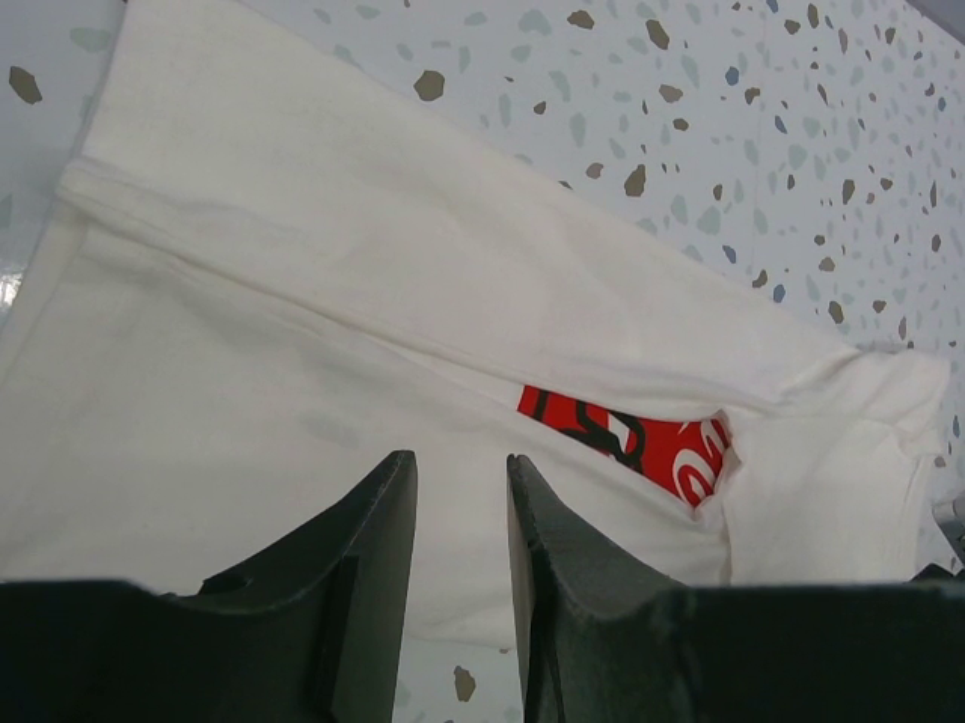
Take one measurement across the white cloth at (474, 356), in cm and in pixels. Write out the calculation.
True size ~ 25.1 cm
Edge pixels: (435, 636), (502, 157)
Apparent size = sqrt((502 - 435)**2 + (636 - 157)**2) = 484 px
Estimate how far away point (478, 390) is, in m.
0.306
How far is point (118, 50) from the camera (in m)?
0.234
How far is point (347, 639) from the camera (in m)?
0.074
